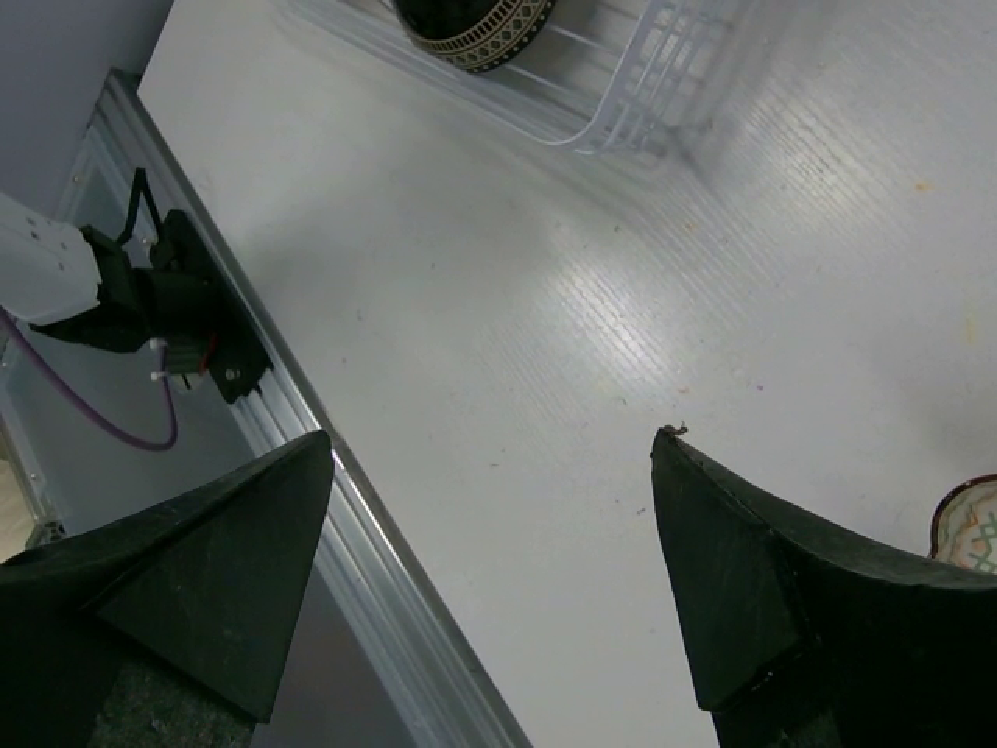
Is the gripper to the right or left of the aluminium rail at (382, 592) in the image? right
Is the aluminium rail at (382, 592) sitting left or right of the small scalloped patterned bowl at (969, 527) in the photo? left
Tell me whether the small scalloped patterned bowl at (969, 527) has to head closer to the camera or farther from the camera to reach the aluminium rail at (382, 592). farther
